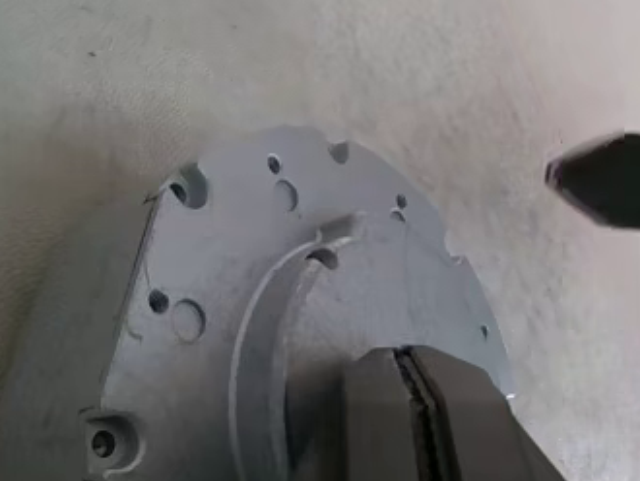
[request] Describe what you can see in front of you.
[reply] A grey metal plate with a rounded edge, several holes and a curved groove lies on a pale, plain surface. Dark parts that look like your gripper's fingers reach in from the bottom and the right side.
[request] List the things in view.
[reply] Grey machined metal part, dark gripper fingers, pale surface
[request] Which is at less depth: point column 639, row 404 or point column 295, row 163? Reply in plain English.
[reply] Of point column 639, row 404 and point column 295, row 163, the one in front from the camera's view is point column 295, row 163.
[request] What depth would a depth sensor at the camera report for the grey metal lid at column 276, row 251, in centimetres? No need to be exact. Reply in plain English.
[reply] The distance between the camera and the grey metal lid at column 276, row 251 comes out to 11cm.
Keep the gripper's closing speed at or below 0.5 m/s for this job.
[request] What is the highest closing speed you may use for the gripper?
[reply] The highest closing speed allowed is 0.5 m/s.
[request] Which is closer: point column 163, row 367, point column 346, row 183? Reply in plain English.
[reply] For point column 163, row 367 versus point column 346, row 183, closer to the camera is point column 163, row 367.
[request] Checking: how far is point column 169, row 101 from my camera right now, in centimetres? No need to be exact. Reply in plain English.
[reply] The photo places point column 169, row 101 at a depth of 16cm.
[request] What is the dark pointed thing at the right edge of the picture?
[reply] It looks like the tip of one of your gripper's fingers.
